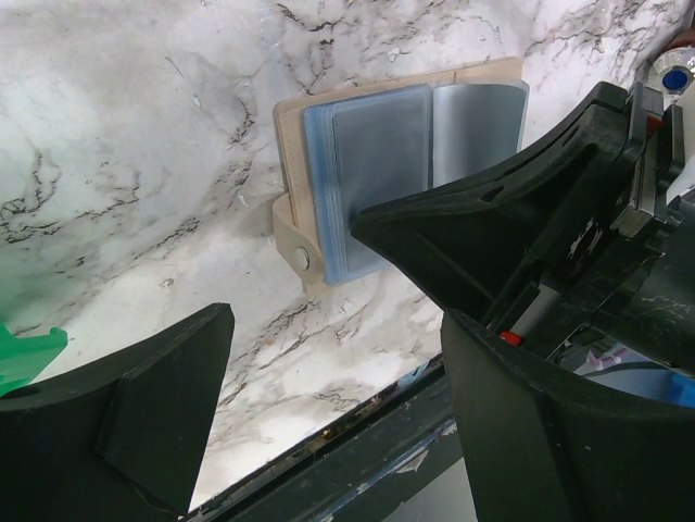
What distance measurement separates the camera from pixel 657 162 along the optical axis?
0.415 ft

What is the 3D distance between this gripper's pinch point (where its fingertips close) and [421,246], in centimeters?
6.6

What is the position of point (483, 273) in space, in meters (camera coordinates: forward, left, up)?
(0.181, -0.057, -0.003)

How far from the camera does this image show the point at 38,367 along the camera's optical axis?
5.70 inches

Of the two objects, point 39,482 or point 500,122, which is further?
point 500,122

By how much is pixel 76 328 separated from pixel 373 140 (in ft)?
0.523

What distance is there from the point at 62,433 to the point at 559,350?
0.535ft

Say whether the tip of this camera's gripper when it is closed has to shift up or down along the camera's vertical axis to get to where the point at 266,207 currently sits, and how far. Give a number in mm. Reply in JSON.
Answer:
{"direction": "up", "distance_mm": 47}

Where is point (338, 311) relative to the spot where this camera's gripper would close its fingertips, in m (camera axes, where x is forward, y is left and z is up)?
(0.108, 0.001, -0.009)

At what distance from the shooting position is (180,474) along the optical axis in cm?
10.7

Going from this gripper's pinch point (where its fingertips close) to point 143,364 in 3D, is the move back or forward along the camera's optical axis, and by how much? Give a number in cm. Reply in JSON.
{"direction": "back", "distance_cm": 5.8}

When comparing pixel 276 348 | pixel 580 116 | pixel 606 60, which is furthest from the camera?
pixel 606 60

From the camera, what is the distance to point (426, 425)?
0.364m

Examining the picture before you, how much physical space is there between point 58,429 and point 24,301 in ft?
0.443

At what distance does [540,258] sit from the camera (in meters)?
0.152

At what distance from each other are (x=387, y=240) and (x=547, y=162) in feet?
0.283

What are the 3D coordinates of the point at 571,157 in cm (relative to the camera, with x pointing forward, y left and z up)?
(12.8, -6.7, 3.3)

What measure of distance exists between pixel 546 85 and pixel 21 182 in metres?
0.288

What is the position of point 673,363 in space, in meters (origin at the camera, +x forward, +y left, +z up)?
(0.150, -0.116, -0.035)

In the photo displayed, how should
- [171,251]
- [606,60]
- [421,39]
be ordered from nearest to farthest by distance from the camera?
[171,251], [421,39], [606,60]

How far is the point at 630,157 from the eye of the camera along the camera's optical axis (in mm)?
121

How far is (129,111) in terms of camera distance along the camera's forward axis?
0.160 metres

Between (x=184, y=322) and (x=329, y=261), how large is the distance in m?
0.112

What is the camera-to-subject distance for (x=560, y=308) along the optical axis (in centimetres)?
14.8

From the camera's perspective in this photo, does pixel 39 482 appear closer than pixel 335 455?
Yes

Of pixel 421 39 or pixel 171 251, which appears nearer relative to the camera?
pixel 171 251

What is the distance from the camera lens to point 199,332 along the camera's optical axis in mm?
119
